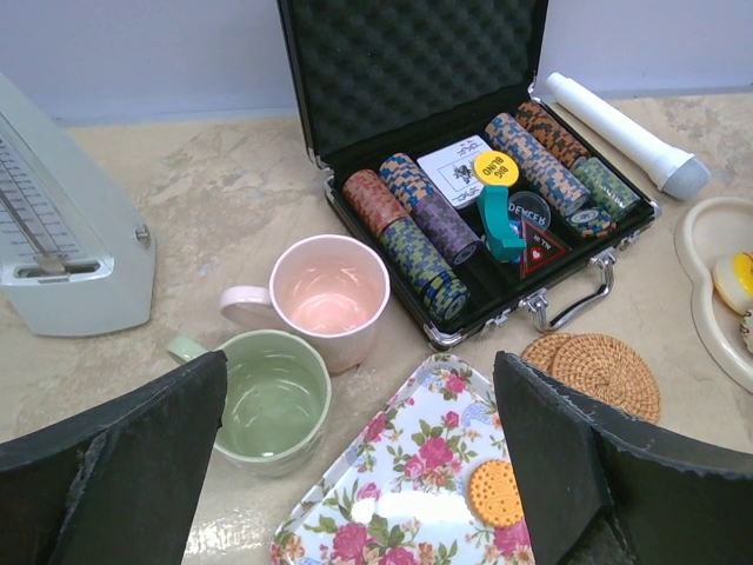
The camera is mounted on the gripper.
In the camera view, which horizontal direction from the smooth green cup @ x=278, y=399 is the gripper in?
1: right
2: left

1

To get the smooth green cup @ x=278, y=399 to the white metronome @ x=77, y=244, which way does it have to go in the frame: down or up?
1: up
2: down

1

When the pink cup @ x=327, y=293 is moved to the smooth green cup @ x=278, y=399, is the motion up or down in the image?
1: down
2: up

1

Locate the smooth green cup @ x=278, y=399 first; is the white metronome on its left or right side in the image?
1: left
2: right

1

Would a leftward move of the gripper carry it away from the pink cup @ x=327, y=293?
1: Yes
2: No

2

